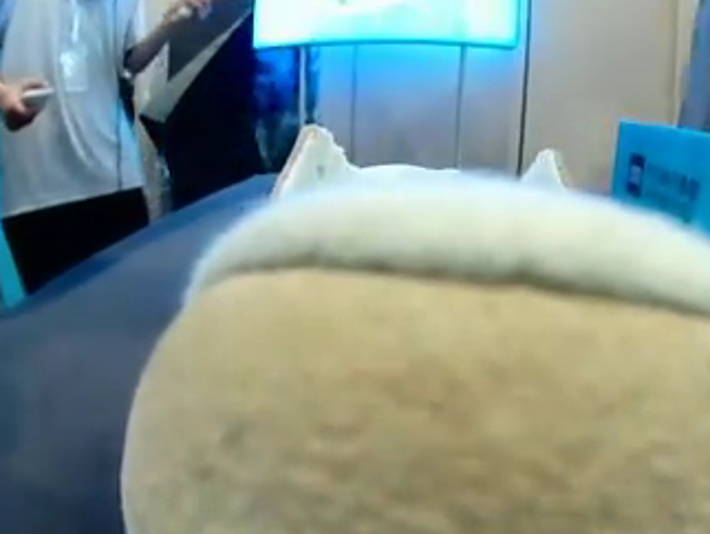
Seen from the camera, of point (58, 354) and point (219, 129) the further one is point (219, 129).
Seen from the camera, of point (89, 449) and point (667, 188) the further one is point (667, 188).
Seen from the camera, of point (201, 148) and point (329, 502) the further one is point (201, 148).
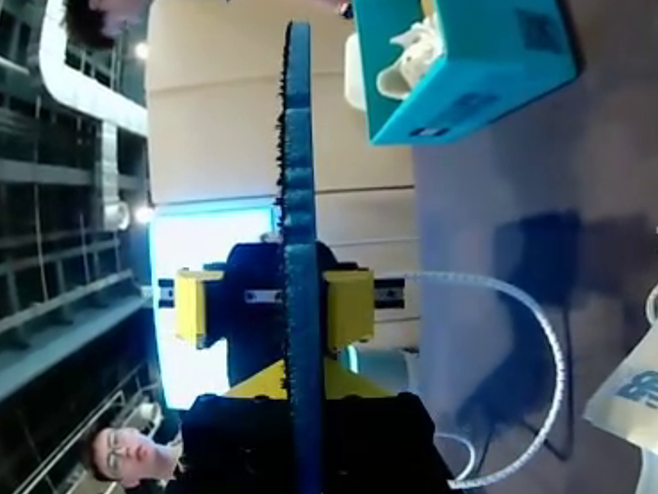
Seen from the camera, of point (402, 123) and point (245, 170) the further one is point (245, 170).
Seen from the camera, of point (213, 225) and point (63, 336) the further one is point (63, 336).
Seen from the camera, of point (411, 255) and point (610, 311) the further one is point (411, 255).
